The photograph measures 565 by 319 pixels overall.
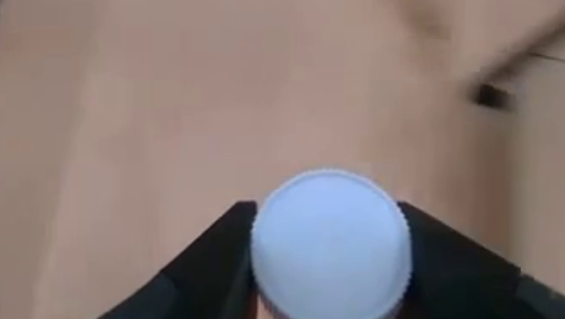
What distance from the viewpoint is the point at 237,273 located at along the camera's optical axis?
7.8 cm

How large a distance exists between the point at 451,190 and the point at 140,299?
0.237 meters

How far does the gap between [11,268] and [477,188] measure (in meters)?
0.223

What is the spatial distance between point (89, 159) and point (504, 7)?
243mm

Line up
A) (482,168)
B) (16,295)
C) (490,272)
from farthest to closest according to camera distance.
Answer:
(482,168), (16,295), (490,272)

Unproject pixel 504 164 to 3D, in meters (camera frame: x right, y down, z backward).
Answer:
(0.115, 0.002, -0.292)

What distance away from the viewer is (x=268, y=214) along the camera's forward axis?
0.093m

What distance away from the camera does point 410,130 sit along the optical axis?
11.25 inches

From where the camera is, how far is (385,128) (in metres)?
0.283

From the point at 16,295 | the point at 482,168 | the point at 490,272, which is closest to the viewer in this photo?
the point at 490,272

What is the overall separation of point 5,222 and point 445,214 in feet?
0.672

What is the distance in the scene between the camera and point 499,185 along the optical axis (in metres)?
0.288

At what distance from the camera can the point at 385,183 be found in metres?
0.275

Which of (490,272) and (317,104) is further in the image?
(317,104)

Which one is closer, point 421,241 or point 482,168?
point 421,241

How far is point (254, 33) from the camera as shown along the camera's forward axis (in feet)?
0.923

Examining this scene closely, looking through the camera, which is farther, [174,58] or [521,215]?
[174,58]

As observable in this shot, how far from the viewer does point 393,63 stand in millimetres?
294

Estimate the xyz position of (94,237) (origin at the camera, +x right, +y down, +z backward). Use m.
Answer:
(-0.083, 0.034, -0.240)

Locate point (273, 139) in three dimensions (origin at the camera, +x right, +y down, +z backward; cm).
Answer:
(-0.5, -1.0, -26.9)

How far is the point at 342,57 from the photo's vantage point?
0.946ft

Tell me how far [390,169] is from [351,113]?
0.034 metres

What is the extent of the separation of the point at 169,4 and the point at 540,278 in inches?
8.32
